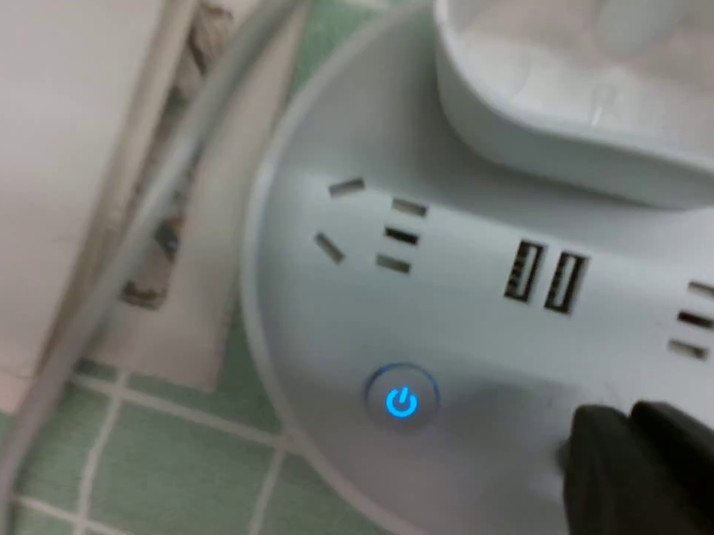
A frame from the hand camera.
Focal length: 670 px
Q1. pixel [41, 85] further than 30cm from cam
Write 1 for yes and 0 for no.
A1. 0

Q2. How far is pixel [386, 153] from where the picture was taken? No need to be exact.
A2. approx. 14cm

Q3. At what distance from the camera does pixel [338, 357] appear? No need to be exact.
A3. approx. 15cm

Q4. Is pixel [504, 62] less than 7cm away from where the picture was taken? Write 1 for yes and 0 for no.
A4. 0

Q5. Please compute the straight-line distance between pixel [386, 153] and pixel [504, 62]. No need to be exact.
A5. approx. 3cm

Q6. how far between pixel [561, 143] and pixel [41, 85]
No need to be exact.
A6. approx. 11cm

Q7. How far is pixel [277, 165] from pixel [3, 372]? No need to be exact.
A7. approx. 7cm

